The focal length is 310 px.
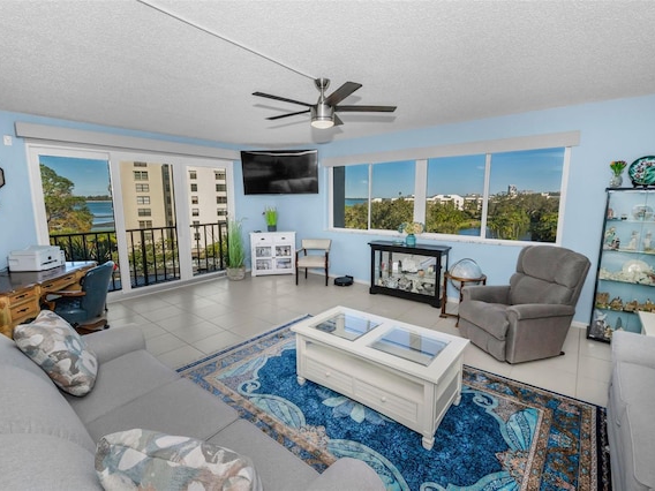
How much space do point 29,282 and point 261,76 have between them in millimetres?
2662

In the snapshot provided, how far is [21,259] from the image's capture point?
3.05 metres

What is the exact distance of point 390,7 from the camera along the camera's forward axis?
64.2 inches

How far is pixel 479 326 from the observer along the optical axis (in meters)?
2.90

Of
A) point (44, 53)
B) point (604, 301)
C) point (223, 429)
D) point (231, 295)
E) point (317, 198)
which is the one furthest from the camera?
point (317, 198)

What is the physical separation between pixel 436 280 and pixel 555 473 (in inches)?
105

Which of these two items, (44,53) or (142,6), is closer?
(142,6)

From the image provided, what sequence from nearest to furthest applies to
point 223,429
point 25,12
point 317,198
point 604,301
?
point 223,429 < point 25,12 < point 604,301 < point 317,198

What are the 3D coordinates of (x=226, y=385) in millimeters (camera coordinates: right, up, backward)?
(-779, -1081, -2394)

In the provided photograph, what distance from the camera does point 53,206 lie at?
406 centimetres

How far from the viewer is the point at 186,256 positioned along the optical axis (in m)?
5.22

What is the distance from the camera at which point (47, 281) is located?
284 cm

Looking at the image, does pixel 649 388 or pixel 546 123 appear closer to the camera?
pixel 649 388

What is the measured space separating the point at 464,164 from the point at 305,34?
122 inches

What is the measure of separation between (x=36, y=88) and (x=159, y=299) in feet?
9.26

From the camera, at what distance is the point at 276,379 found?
8.09 ft

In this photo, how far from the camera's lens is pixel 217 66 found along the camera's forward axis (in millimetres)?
2315

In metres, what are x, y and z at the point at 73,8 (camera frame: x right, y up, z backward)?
(-1.34, 1.25, -1.62)

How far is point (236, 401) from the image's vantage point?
2.21m

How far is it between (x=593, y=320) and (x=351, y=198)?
11.9ft

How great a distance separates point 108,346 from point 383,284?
3.57 metres

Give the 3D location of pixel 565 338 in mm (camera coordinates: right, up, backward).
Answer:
(2273, -884, -2970)
